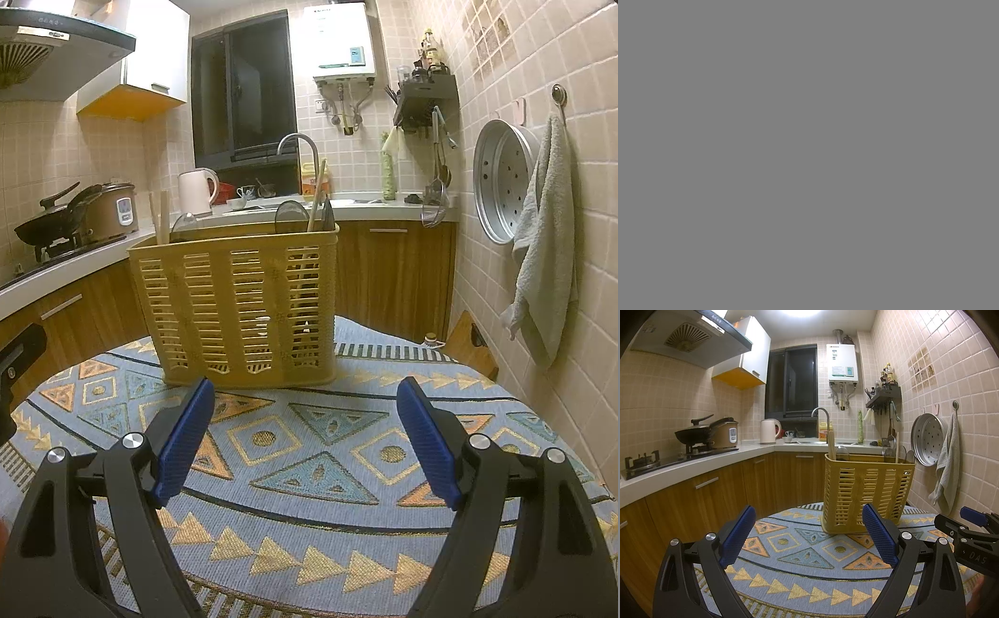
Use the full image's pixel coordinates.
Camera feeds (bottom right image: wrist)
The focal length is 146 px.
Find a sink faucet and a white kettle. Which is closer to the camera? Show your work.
Sink faucet: at (828, 420), depth ≈ 146.0 cm
White kettle: at (768, 431), depth ≈ 127.4 cm
Compare the depths: 127.4 < 146.0
Answer: white kettle
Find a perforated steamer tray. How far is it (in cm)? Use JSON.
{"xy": [928, 439], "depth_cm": 57.8}
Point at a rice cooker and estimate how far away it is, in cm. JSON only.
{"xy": [725, 433], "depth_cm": 99.9}
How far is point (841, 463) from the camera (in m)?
0.231
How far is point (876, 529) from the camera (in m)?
0.084
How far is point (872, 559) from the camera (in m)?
0.191
